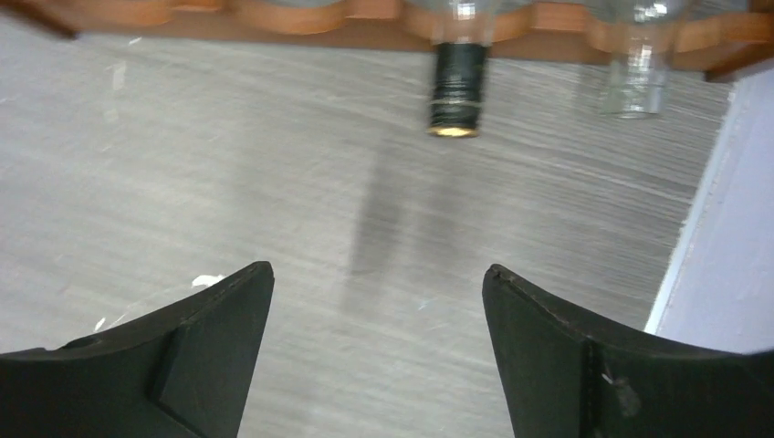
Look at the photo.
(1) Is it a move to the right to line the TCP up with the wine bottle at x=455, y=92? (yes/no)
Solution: yes
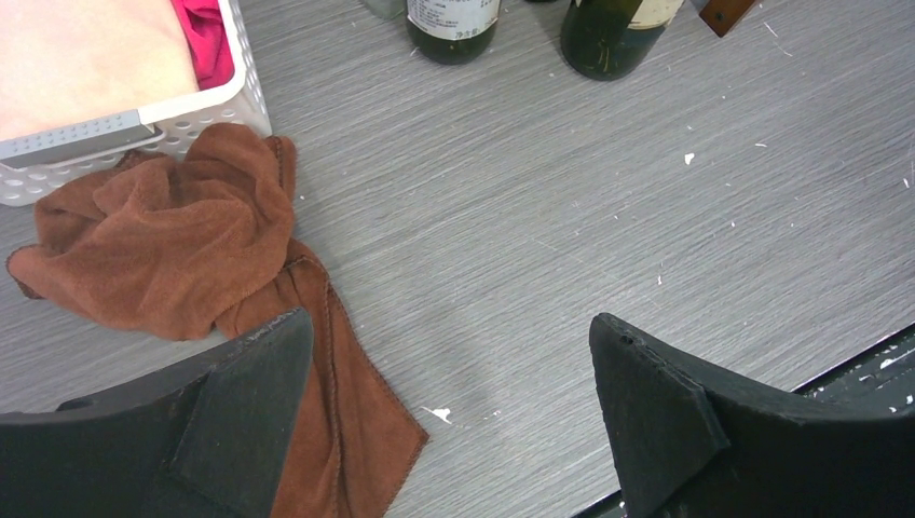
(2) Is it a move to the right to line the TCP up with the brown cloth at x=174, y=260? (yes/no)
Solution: no
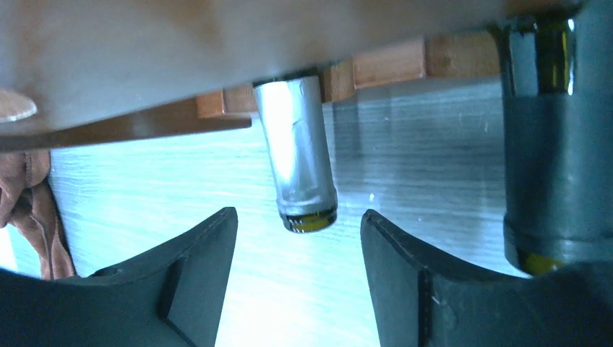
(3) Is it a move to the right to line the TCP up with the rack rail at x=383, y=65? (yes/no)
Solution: yes
